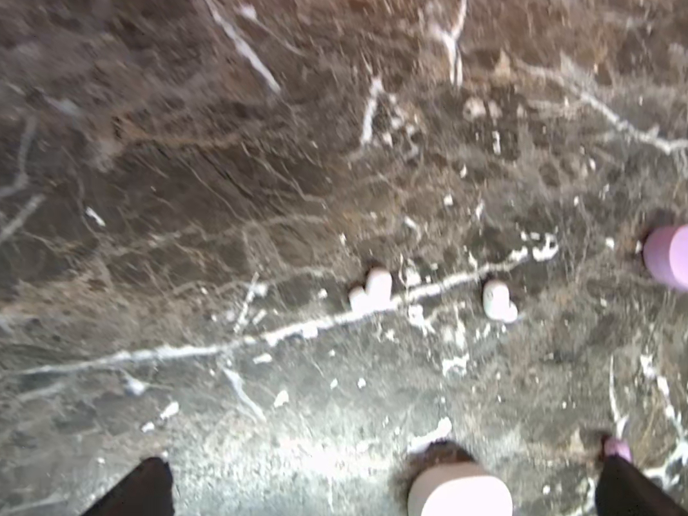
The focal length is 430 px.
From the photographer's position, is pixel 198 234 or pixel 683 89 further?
pixel 683 89

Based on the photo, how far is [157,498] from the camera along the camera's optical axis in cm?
9.6

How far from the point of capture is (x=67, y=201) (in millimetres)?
217

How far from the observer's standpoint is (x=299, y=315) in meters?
0.246

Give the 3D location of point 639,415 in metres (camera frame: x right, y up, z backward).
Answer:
(0.219, -0.108, -0.310)

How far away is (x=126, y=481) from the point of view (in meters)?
0.089

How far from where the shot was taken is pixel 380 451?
26.0cm

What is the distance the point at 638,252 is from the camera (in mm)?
306

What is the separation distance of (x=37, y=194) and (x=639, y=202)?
14.80 inches

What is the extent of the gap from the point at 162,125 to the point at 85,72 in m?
0.040

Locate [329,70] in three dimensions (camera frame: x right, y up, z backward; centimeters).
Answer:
(-0.8, 10.1, -24.6)

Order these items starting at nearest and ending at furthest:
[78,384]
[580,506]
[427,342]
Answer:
[78,384], [427,342], [580,506]

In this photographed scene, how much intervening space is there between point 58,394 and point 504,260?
0.827 ft

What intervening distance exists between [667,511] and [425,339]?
0.193 metres

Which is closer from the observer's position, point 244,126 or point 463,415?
point 244,126

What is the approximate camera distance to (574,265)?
29.2 centimetres

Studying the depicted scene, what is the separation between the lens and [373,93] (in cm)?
25.2

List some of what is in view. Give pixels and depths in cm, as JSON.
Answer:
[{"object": "white case", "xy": [461, 510], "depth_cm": 24.7}, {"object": "bench", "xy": [108, 126], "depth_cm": 22.0}]
